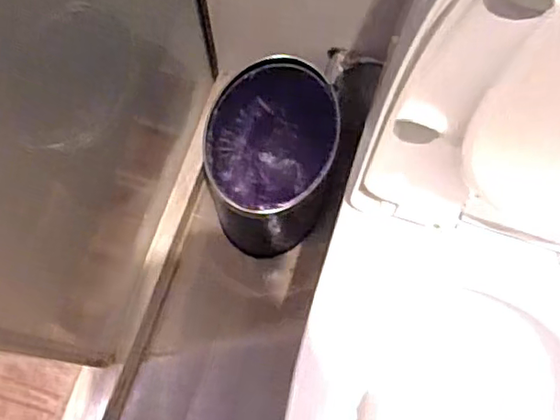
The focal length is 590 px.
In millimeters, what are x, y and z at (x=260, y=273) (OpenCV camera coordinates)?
(-36, 116, 1070)

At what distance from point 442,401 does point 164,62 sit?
2.357ft

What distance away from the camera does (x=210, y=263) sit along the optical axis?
1.06m

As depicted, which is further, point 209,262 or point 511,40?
point 209,262

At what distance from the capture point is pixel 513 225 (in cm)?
64.2

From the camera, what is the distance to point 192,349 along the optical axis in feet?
3.37

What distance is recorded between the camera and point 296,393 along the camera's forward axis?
24.84 inches

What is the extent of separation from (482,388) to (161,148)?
66.5 centimetres

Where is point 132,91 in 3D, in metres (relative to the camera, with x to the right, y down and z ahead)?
(-0.259, -0.209, 1.035)

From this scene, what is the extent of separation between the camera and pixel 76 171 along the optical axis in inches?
39.48

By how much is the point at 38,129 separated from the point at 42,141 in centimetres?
2.1

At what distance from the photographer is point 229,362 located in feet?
3.38

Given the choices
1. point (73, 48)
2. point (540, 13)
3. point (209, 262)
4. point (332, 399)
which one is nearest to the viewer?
point (540, 13)

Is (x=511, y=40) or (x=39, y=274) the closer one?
(x=511, y=40)

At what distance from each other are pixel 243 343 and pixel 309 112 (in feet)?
1.38

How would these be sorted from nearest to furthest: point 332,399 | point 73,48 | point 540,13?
point 540,13 < point 332,399 < point 73,48

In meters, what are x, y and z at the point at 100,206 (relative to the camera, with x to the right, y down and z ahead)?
(-0.315, -0.006, 1.036)

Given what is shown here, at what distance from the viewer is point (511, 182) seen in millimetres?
604

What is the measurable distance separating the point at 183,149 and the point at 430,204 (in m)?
0.55

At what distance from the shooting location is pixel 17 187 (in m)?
0.96

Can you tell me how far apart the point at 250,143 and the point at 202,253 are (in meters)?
0.23

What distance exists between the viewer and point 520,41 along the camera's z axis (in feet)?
1.34
